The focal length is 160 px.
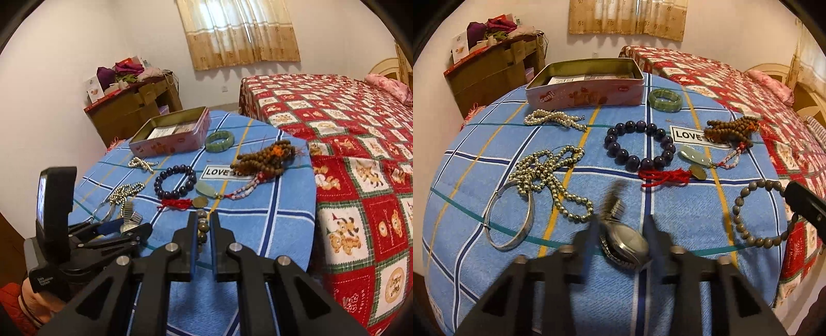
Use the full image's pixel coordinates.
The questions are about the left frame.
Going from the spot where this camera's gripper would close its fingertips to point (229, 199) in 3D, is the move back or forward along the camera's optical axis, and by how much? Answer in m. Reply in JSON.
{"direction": "forward", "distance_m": 0.086}

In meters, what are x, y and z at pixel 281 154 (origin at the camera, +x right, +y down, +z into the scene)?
(0.107, -0.029, 0.192)

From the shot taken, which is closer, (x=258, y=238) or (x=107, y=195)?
(x=258, y=238)

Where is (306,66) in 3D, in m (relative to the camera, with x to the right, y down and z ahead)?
(1.491, -1.563, 1.458)

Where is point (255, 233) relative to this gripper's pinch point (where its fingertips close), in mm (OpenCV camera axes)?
(56, 23, 23)

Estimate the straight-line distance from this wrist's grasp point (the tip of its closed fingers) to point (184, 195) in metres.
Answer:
0.122

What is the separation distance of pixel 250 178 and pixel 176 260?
0.614ft

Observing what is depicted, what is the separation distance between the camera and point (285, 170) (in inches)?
8.05

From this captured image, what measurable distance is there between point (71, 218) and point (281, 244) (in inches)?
15.82

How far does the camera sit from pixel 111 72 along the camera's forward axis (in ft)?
3.589

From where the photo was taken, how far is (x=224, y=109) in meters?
2.181

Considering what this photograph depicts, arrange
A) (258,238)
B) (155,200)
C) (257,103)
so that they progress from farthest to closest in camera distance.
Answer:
(257,103) → (155,200) → (258,238)

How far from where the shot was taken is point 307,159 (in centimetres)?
19.4

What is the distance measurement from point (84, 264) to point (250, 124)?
0.390 meters

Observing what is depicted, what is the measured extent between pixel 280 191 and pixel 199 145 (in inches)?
8.24

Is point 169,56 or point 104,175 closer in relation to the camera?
point 104,175

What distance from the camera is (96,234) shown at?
0.173 m

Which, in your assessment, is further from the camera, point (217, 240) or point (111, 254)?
point (111, 254)

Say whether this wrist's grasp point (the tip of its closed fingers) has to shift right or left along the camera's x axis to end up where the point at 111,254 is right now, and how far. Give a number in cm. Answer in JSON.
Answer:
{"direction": "left", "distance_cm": 8.1}

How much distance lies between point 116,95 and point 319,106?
4.408 feet

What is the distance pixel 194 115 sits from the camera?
44.5 cm

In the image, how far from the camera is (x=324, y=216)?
0.156 metres

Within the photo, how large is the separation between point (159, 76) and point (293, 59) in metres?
1.767

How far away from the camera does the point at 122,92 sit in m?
1.030

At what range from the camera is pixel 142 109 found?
3.863ft

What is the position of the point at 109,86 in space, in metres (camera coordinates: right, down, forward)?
(-0.888, -0.875, 1.160)

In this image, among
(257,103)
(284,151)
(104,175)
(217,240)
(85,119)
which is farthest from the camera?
(85,119)
